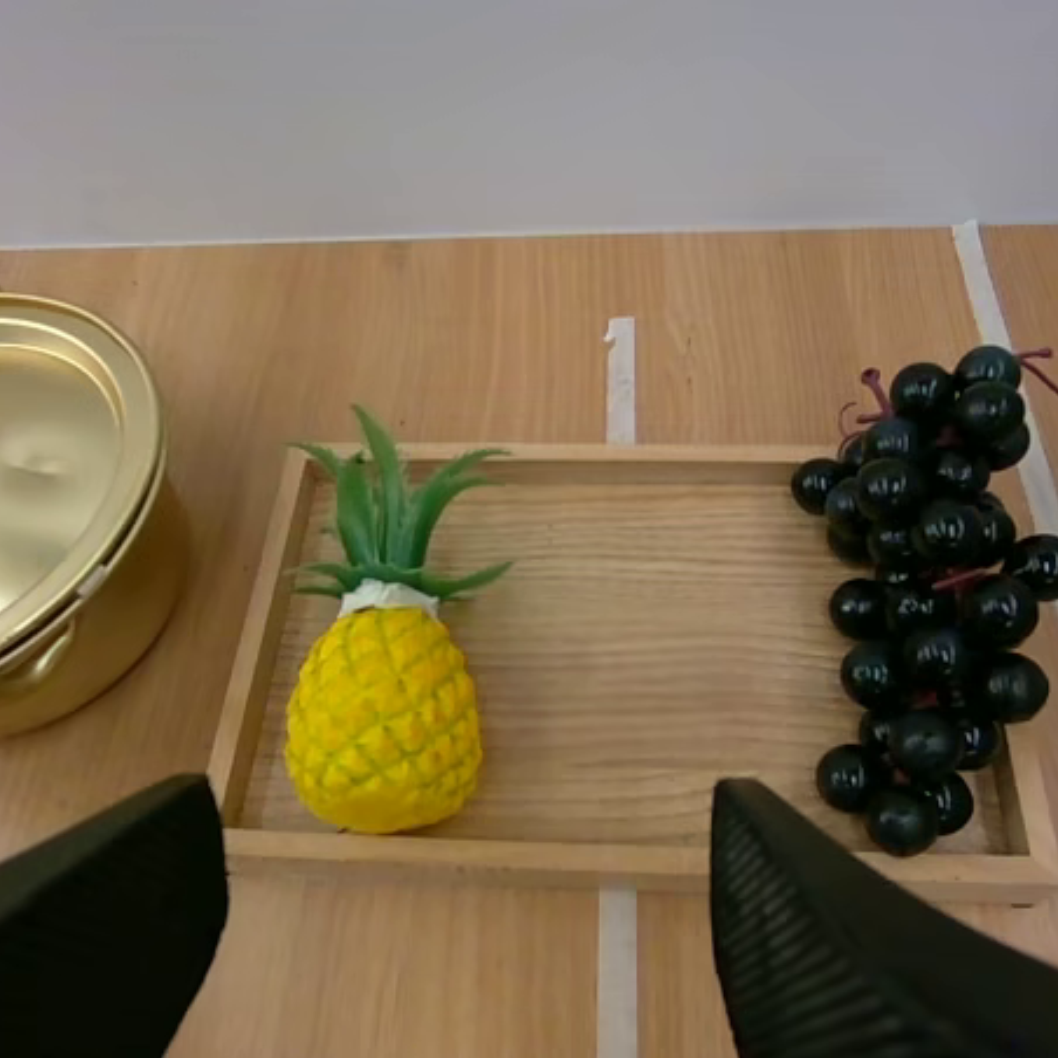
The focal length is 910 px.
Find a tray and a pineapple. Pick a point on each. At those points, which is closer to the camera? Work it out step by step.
Tray: pixel (651, 649), depth ≈ 31.9 cm
Pineapple: pixel (382, 715), depth ≈ 25.1 cm
Comparison: 25.1 < 31.9
Closer to the camera: pineapple
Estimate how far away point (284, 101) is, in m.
0.389
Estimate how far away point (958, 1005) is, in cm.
6.3
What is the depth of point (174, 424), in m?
0.398
